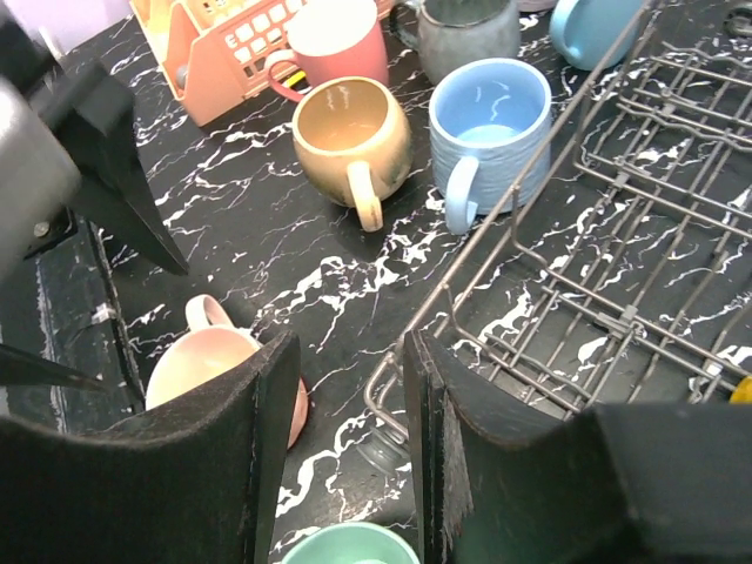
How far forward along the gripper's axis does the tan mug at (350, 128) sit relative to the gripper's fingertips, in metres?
The tan mug at (350, 128): 0.297 m.
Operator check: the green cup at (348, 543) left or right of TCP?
The green cup at (348, 543)? left.
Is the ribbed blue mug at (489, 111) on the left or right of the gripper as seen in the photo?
Pretty sure it's right.
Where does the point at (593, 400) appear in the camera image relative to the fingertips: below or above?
In the camera image, the point at (593, 400) is below the fingertips.
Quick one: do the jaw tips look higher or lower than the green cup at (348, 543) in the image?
The jaw tips are higher in the image.
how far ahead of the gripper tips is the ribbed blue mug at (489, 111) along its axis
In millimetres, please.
Around 282 mm to go.
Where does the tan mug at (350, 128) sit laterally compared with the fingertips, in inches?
0.4 in to the left.
